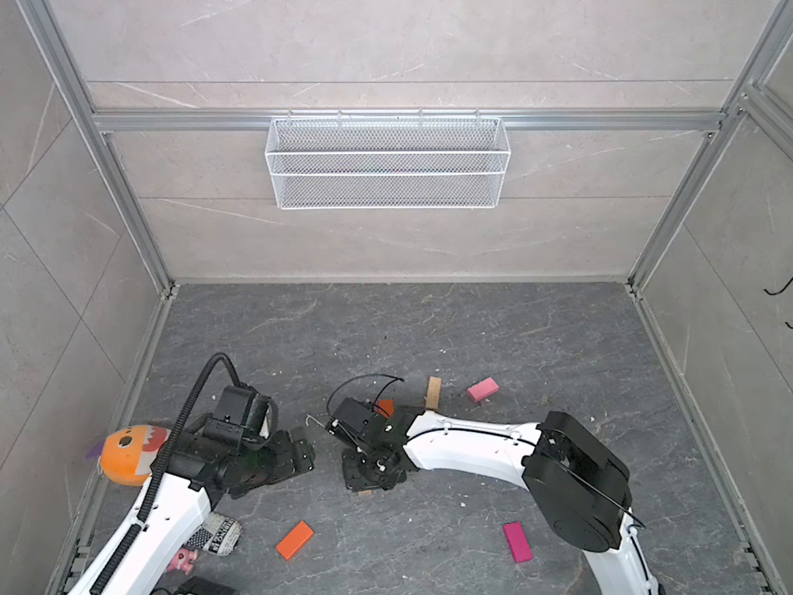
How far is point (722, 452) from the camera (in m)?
1.000
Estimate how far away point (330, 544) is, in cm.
84.3
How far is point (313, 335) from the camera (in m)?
1.129
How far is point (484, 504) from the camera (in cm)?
88.5
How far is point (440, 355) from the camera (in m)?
1.093
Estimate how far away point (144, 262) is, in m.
1.179
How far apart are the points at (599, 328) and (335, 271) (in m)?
0.648
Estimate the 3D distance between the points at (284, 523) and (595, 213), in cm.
91.5
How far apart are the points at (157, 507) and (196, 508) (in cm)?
3.8
